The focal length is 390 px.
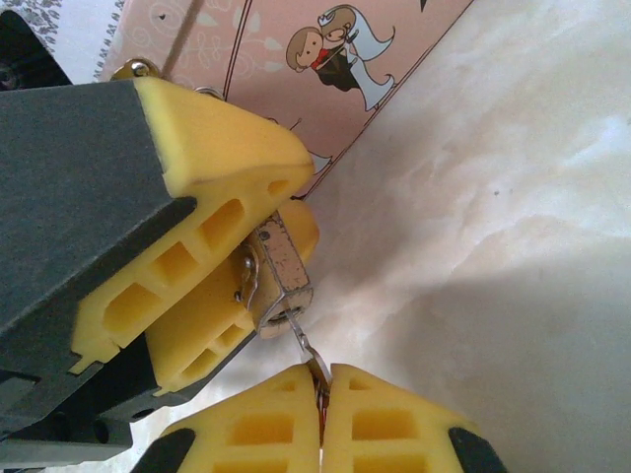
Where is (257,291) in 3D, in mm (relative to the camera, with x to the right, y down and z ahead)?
(-14, 12, 91)

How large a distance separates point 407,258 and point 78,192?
0.082 m

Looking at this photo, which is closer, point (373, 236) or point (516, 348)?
point (516, 348)

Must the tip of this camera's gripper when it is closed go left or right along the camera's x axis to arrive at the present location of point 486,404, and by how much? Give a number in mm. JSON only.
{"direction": "right", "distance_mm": 36}

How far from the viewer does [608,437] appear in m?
0.064

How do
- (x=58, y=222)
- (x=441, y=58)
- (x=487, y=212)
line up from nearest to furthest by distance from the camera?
(x=58, y=222), (x=487, y=212), (x=441, y=58)

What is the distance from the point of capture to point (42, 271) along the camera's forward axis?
0.060m

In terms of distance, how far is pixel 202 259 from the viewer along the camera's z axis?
0.081m

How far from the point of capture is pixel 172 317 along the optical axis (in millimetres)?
102

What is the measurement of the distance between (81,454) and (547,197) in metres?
0.127

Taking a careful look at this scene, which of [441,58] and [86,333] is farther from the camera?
[441,58]

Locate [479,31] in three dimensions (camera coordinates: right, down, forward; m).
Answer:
(0.049, -0.062, 0.114)

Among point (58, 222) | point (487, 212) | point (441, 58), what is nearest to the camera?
point (58, 222)

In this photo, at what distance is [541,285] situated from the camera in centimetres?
8.0

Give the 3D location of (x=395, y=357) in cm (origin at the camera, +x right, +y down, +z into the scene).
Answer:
(2.2, 3.2, 10.5)

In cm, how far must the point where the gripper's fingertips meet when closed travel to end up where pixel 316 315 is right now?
4.6

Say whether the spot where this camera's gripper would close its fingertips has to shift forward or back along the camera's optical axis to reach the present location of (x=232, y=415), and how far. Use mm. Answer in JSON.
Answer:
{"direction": "back", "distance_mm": 25}

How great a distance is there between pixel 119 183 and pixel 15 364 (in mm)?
33

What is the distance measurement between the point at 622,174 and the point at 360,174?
0.265 feet

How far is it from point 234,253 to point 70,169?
0.041 metres

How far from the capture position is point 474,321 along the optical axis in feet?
0.294

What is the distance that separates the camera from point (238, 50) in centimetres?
11.0

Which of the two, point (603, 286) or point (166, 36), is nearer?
point (603, 286)

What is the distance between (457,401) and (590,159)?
59mm

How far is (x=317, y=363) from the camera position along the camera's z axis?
0.088 m

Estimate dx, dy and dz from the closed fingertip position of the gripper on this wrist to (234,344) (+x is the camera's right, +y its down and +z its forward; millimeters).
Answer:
(-25, -5, 21)

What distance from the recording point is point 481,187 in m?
0.098
